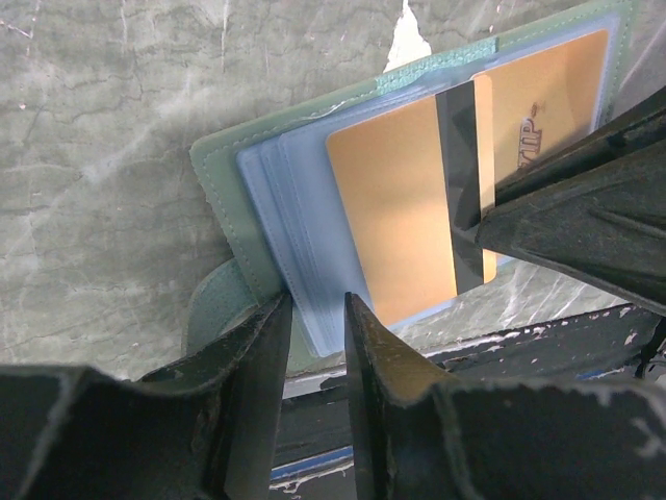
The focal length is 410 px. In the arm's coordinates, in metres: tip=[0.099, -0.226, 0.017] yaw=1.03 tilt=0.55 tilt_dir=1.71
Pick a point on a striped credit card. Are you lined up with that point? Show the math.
Striped credit card: at (390, 208)
Where the gripper would land: (330, 297)
Offset right in the image ≈ 0.021 m
Offset up in the image ≈ 0.033 m
Image right, in the arm's axes = (cos(yaw), sin(yaw)) = (cos(1.03), sin(1.03)) = (0.515, 0.857)
Image up, in the arm's axes = (-sin(yaw), cos(yaw)) = (-0.857, 0.515)
Move = offset right · image right + offset up · image up = 0.021 · (0.515, 0.857) + 0.033 · (-0.857, 0.515) = (-0.017, 0.035) m
New position = tip + move = (0.099, -0.226) + (-0.017, 0.035) = (0.082, -0.191) m
Length of the move = √((-0.017)² + 0.035²) = 0.039 m
Lined up (within 0.02 m)? 0.039 ≥ 0.02, so no
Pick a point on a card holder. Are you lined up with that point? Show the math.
Card holder: at (273, 198)
Where the gripper would land: (330, 297)
Offset right in the image ≈ -0.019 m
Offset up in the image ≈ 0.043 m
Image right, in the arm's axes = (cos(yaw), sin(yaw)) = (cos(1.03), sin(1.03)) = (0.515, 0.857)
Image up, in the arm's axes = (-sin(yaw), cos(yaw)) = (-0.857, 0.515)
Move = offset right · image right + offset up · image up = -0.019 · (0.515, 0.857) + 0.043 · (-0.857, 0.515) = (-0.047, 0.006) m
New position = tip + move = (0.099, -0.226) + (-0.047, 0.006) = (0.052, -0.220) m
Length of the move = √((-0.047)² + 0.006²) = 0.047 m
Lined up (within 0.02 m)? 0.047 ≥ 0.02, so no
